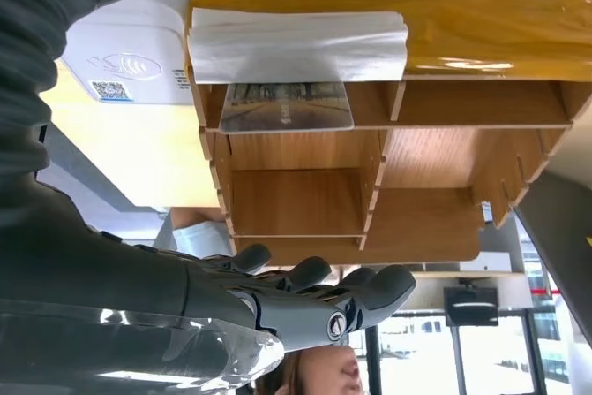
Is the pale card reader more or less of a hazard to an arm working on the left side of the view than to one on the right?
More.
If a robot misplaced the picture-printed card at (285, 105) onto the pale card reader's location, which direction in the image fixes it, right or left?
Right.
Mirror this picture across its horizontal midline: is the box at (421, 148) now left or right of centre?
Right.
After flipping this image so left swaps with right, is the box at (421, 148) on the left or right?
Left.
